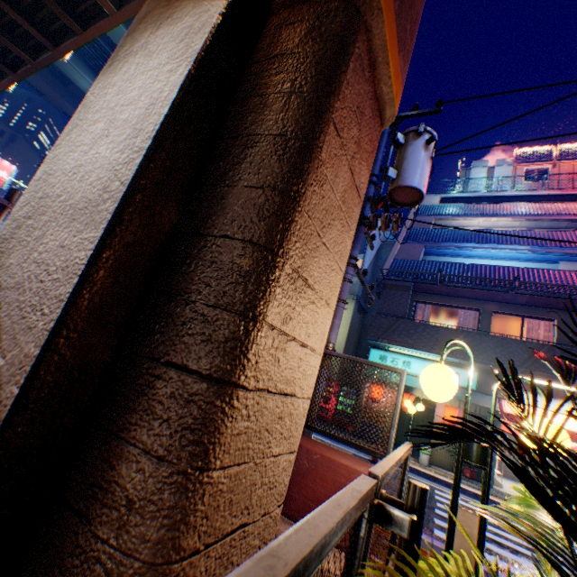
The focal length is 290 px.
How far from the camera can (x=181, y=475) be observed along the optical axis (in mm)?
1384

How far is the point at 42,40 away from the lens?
9.28 metres

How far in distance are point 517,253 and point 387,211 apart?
10893 millimetres

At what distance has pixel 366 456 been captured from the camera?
1038cm

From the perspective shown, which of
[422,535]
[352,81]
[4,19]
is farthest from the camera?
[4,19]

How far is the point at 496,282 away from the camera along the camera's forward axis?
11094mm

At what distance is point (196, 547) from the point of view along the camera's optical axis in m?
1.42

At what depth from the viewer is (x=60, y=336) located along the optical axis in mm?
1494

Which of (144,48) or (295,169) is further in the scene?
(144,48)

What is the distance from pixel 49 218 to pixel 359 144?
2561mm

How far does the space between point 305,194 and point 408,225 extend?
59.2 ft

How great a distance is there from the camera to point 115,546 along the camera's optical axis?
1.31 m

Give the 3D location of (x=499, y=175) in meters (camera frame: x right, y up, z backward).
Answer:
(14.71, 7.87, -20.08)

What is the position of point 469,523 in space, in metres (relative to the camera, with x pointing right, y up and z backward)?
(1.34, -1.75, -2.15)

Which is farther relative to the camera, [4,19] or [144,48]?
[4,19]

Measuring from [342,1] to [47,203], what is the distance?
109 inches

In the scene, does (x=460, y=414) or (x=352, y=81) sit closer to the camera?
(x=352, y=81)

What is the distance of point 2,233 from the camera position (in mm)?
2301

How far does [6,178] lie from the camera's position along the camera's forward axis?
4831cm

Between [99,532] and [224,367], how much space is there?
925 mm

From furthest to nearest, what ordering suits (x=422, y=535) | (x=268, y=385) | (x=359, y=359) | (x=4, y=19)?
(x=4, y=19)
(x=422, y=535)
(x=359, y=359)
(x=268, y=385)

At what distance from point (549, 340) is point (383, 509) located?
48.0 feet

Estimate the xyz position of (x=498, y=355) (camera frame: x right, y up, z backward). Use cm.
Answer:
(791, -254, -1089)
